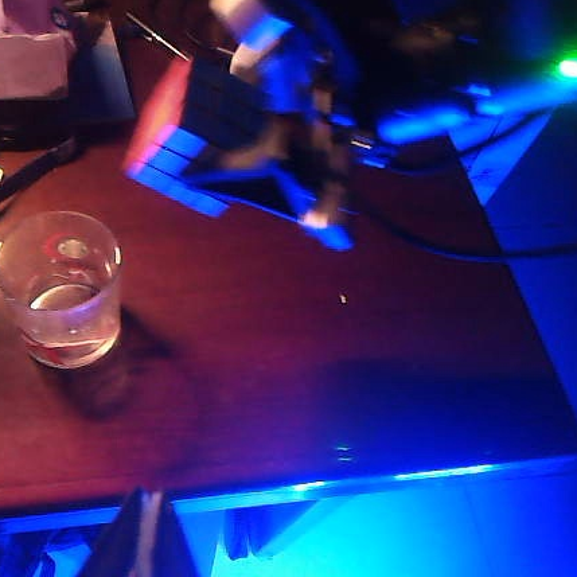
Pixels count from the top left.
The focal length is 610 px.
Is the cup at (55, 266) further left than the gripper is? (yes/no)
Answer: Yes
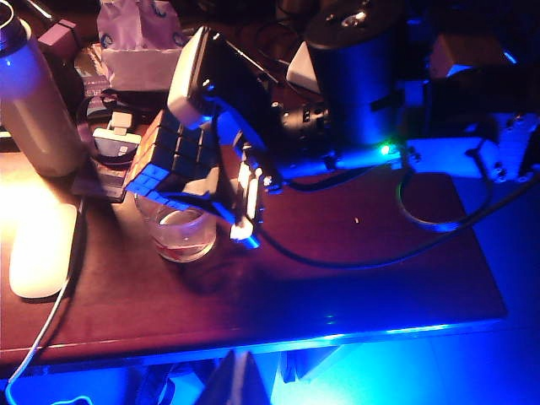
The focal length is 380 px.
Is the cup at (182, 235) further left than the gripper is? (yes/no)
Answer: Yes
